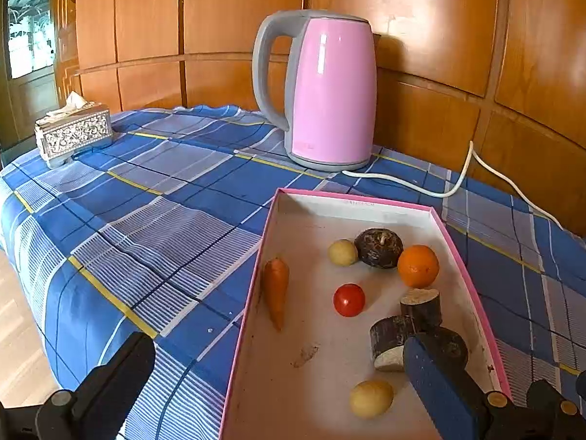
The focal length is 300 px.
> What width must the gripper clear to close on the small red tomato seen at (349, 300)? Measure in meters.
0.026m
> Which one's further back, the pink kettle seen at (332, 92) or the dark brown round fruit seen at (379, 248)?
The pink kettle
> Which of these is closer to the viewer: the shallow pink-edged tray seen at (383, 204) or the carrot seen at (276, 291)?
The carrot
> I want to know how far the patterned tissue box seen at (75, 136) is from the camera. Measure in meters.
0.488m
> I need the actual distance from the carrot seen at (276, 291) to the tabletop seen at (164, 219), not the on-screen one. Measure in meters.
0.185m
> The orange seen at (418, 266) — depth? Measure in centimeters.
23.8cm
